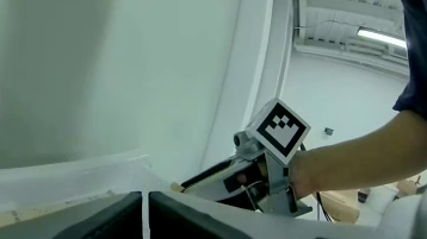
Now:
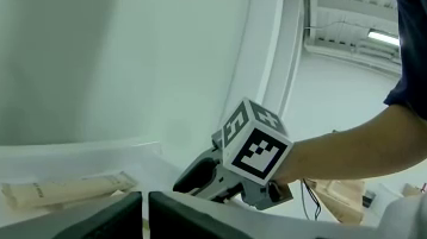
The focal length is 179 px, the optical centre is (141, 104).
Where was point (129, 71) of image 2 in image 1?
[117, 82]
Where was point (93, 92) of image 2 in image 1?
[79, 104]
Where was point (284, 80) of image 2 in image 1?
[275, 81]
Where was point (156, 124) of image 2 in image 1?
[147, 133]
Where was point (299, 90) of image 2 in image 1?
[291, 90]
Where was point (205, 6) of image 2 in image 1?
[194, 11]
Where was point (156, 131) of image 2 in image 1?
[148, 141]
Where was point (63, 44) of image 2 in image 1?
[45, 56]
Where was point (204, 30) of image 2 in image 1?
[194, 35]
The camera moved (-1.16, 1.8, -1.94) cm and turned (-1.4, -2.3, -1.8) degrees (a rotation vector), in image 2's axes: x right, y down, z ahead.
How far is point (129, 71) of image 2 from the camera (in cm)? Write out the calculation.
Same point in image 1: (117, 82)
Lens distortion: small
With the camera's turn undone = (117, 82) rotated by (1.4, 2.3, 1.8) degrees = (125, 77)
Disparity in y = 77 - 71 = 6 px, too small to triangulate
Estimated depth ≈ 52.1 cm
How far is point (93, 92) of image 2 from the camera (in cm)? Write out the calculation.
Same point in image 1: (79, 104)
Lens distortion: small
With the camera's turn undone = (79, 104) rotated by (1.4, 2.3, 1.8) degrees = (87, 98)
Disparity in x = 87 - 93 = -6 px, too small to triangulate
Estimated depth ≈ 46.0 cm
